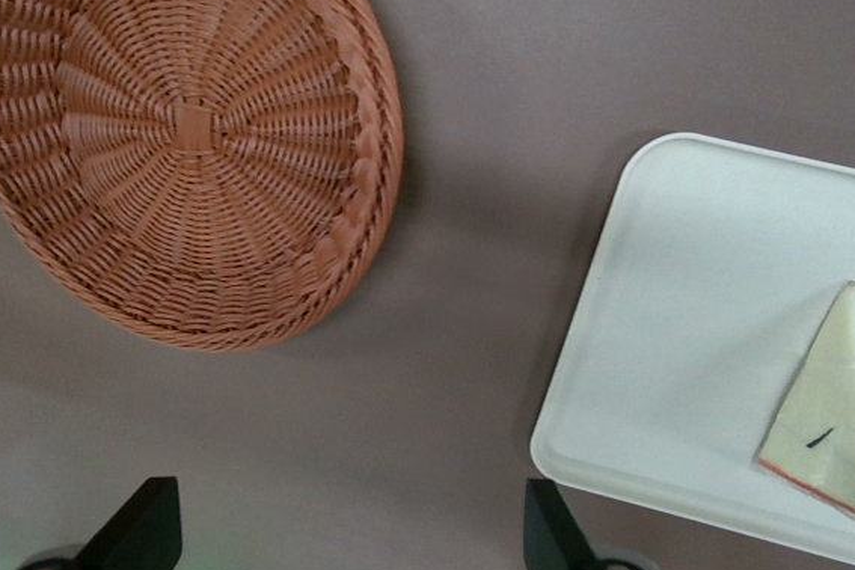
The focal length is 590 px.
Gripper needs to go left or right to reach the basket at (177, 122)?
I'd say left.
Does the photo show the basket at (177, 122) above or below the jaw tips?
In the photo, the basket at (177, 122) is above the jaw tips.
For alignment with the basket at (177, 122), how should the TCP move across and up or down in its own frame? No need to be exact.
Shift 5 inches to the left and 5 inches up.
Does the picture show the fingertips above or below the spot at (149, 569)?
In the picture, the fingertips are above the spot at (149, 569).
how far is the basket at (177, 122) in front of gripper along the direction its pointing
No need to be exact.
10 inches or so.
